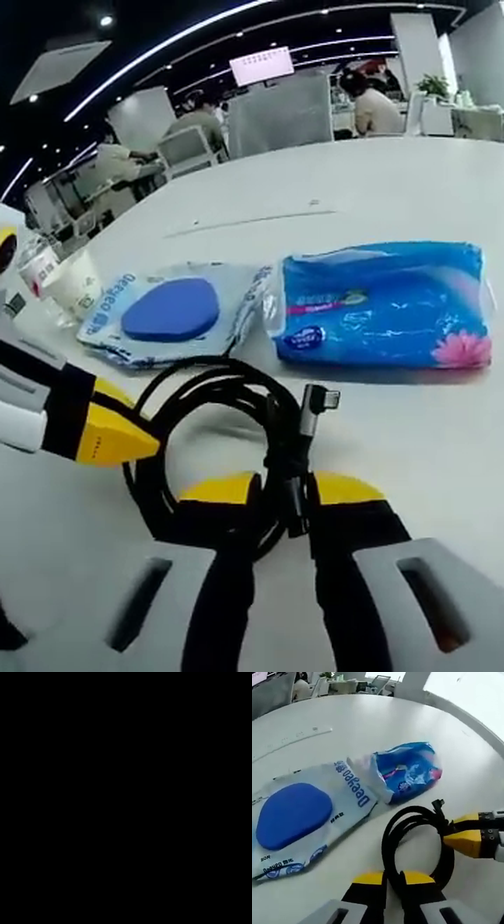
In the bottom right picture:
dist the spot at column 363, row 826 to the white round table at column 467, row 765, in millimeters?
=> about 320 mm
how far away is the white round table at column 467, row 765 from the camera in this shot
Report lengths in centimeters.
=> about 28.9 cm
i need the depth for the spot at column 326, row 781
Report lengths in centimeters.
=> about 19.1 cm
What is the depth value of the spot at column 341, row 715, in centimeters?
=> about 34.9 cm
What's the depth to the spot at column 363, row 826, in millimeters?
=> about 158 mm
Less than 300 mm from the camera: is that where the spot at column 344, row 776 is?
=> yes
